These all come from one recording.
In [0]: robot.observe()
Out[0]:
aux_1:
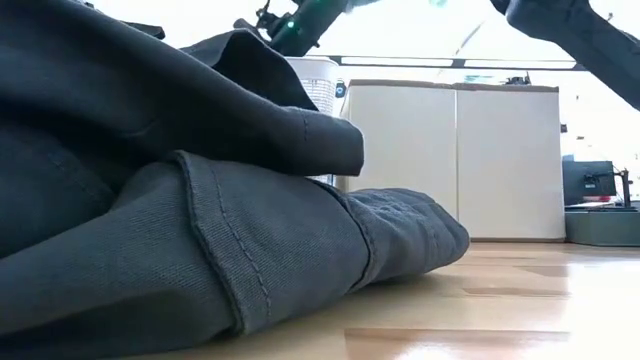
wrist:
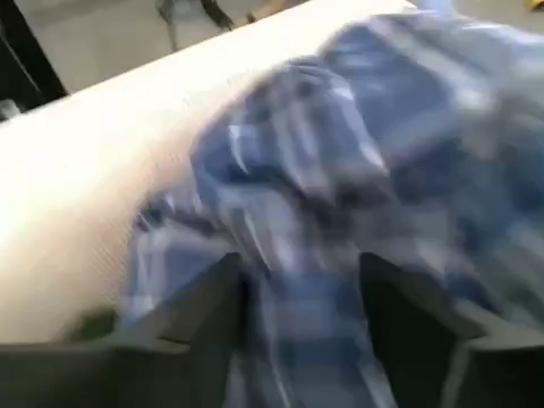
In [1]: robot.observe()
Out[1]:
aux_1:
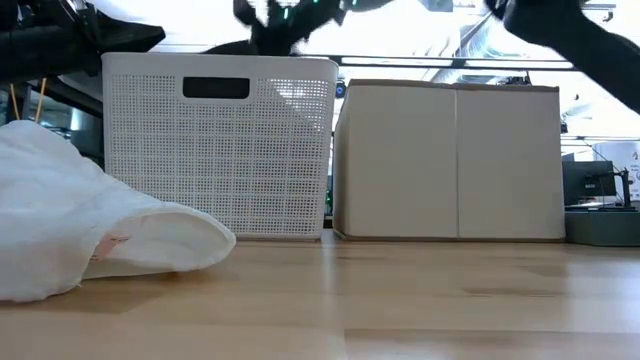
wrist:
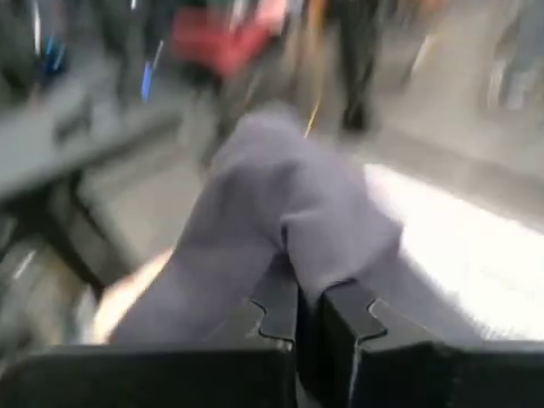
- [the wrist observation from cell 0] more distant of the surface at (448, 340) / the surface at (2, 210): The surface at (2, 210)
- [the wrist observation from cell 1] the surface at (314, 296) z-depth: 82 millimetres
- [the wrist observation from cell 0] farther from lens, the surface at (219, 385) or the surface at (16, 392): The surface at (219, 385)
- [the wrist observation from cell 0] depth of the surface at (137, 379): 40 millimetres
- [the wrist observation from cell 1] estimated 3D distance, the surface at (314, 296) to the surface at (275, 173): 43 millimetres
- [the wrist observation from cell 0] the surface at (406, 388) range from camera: 78 millimetres
